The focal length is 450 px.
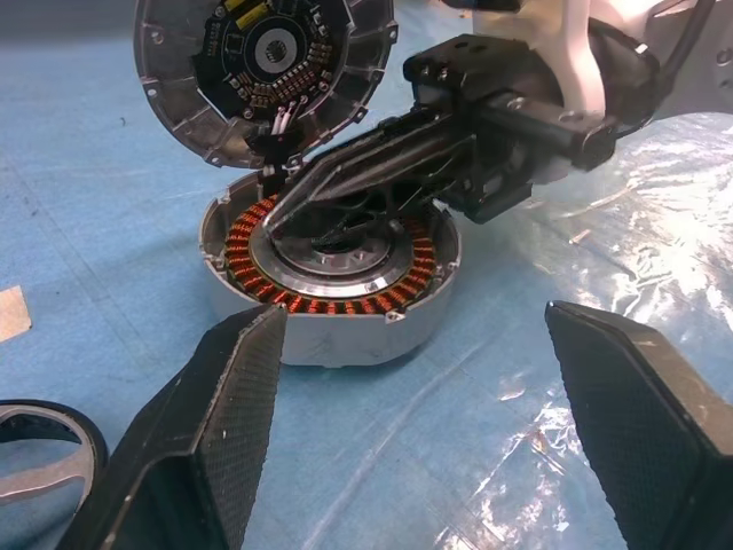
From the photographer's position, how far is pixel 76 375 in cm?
14.9

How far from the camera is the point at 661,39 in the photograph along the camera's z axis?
6.10 inches

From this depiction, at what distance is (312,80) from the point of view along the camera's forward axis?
168mm

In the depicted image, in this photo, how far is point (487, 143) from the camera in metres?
0.15

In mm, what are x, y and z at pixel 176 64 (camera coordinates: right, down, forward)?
(-59, -67, 139)

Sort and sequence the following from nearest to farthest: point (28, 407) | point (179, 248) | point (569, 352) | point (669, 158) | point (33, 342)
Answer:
point (569, 352), point (28, 407), point (33, 342), point (179, 248), point (669, 158)

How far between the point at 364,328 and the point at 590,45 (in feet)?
0.40

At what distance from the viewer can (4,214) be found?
20.2 cm

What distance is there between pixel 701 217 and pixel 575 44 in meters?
0.19

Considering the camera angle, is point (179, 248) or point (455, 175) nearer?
point (455, 175)

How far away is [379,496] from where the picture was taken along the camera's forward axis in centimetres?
13.0

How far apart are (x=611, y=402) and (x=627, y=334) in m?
0.01

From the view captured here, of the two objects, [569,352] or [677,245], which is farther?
[677,245]

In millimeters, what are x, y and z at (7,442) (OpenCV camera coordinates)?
(-104, 47, 129)

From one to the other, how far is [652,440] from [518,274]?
0.496 ft

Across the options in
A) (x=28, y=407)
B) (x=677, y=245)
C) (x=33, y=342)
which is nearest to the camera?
(x=28, y=407)

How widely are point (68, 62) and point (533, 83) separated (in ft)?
1.18

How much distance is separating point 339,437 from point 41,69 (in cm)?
36.2

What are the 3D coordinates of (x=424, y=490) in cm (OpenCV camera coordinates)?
(1.7, 6.3, 13.3)

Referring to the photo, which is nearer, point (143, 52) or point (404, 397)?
point (143, 52)

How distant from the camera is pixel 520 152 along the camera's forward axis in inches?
6.04

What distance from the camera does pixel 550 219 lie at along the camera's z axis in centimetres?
25.2

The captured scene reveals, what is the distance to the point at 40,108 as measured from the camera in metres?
0.28
